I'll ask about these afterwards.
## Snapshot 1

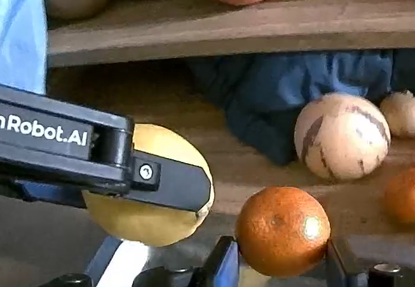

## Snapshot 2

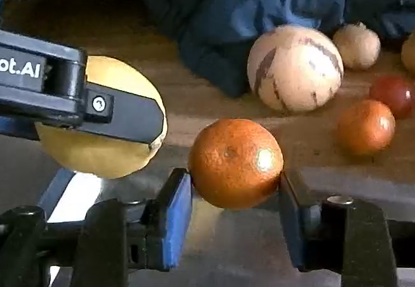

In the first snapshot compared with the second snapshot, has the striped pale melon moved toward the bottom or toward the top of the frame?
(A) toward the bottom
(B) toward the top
A
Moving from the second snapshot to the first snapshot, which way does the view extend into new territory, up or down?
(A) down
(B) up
B
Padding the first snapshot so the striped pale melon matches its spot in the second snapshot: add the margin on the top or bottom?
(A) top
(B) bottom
B
